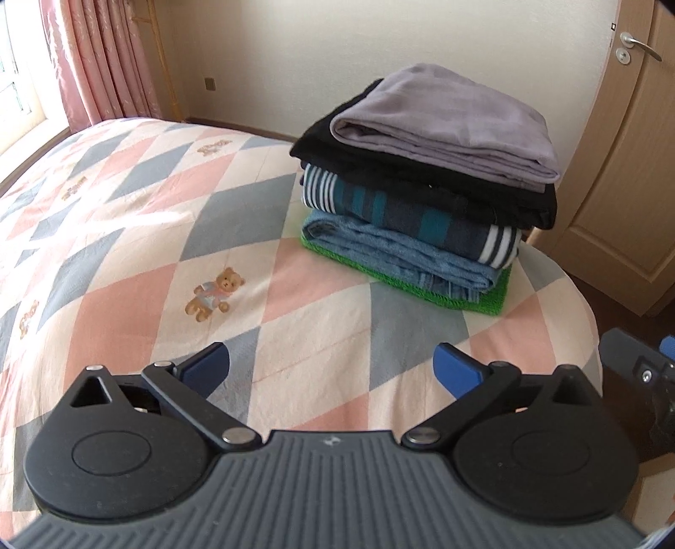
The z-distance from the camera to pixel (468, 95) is 291 mm.
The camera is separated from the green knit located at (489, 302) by 341 mm.
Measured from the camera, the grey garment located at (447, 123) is 248 mm away.
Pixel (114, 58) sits 1042 mm from the camera.
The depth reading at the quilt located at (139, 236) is 370 mm.
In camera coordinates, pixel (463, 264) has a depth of 300 mm.
